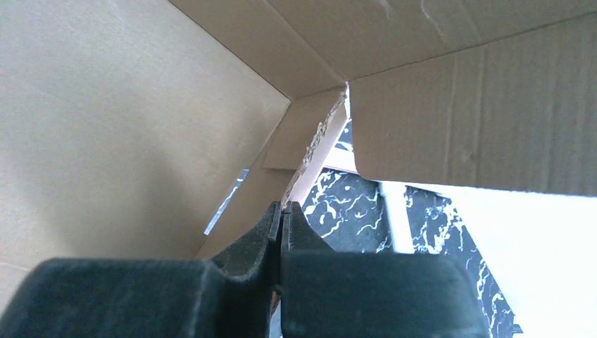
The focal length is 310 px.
Prompt: Quick one: depth of point column 152, row 182? Answer in a sentence.
Response: It's about 21.4cm away.

Prompt: Point column 101, row 21 and point column 548, row 323: which one is nearer to the camera? Answer in a sentence.
Response: Point column 101, row 21 is nearer.

Prompt: Camera distance of point column 312, row 94? Tell me briefly.
Response: Somewhere near 20.9cm.

Prompt: Determine whether point column 200, row 22 is positioned at a distance of less than 50cm from the camera. Write 1 for yes and 0 for no.
Response: 1

Prompt: Guess how far point column 238, row 198 is from the lens. Answer in a sentence.
Response: The depth is 22.3cm.

